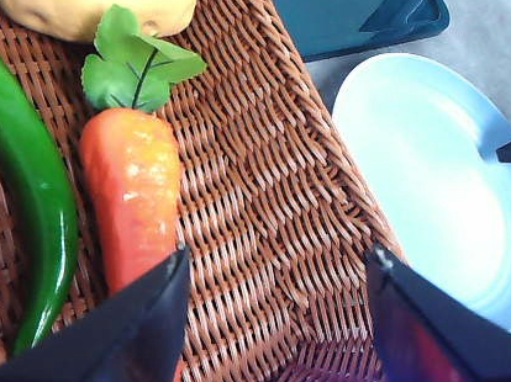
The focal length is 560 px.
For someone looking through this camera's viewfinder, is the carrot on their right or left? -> Left.
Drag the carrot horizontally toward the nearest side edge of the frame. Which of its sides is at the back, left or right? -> Right.
